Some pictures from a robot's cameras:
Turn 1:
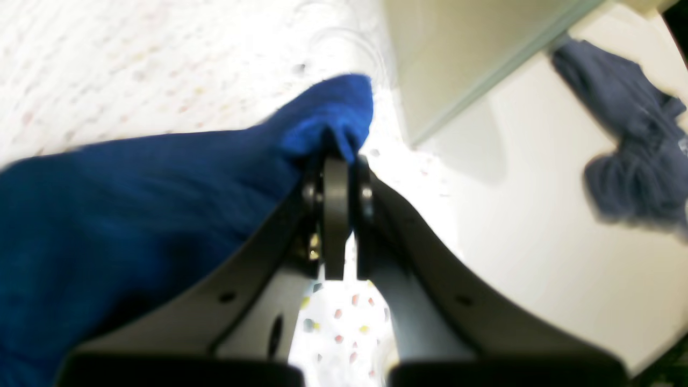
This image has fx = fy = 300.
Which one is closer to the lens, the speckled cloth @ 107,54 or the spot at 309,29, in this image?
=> speckled cloth @ 107,54
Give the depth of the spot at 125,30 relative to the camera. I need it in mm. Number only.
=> 329
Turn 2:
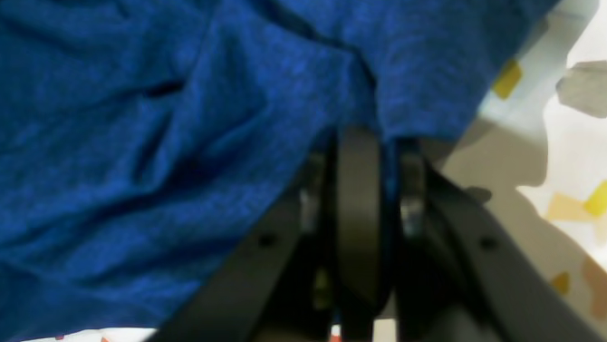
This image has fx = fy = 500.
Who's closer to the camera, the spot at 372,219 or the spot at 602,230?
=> spot at 372,219
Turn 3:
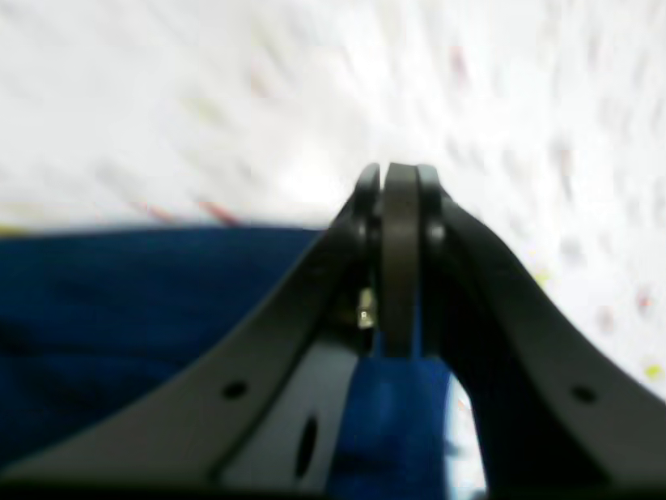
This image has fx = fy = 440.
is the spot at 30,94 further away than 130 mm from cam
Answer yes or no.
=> Yes
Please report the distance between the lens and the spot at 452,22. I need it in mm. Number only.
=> 184
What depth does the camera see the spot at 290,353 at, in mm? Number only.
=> 67
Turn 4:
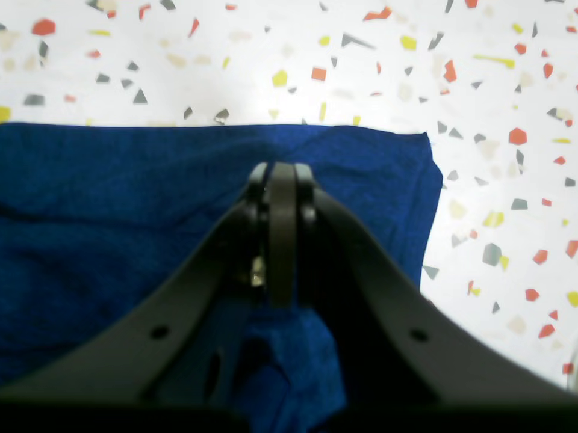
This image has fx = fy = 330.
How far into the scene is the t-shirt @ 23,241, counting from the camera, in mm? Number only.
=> 173
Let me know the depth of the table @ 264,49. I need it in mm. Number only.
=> 210
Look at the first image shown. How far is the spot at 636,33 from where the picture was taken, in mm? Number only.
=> 666
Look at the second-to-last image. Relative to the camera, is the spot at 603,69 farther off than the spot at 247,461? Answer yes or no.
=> Yes
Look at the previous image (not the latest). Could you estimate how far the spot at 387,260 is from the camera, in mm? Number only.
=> 94
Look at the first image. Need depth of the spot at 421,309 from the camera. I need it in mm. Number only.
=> 64
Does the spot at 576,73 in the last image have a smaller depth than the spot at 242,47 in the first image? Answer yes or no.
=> Yes
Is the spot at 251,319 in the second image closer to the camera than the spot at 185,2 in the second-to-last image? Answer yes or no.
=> Yes
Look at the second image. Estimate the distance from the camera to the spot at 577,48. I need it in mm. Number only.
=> 115
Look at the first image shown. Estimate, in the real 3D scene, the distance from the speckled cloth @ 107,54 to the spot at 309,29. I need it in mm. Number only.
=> 238
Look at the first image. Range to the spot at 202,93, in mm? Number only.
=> 338
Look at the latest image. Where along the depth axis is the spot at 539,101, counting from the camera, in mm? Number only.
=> 226
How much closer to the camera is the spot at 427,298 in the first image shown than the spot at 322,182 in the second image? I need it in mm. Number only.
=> 39
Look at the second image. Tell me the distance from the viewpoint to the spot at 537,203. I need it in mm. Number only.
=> 123
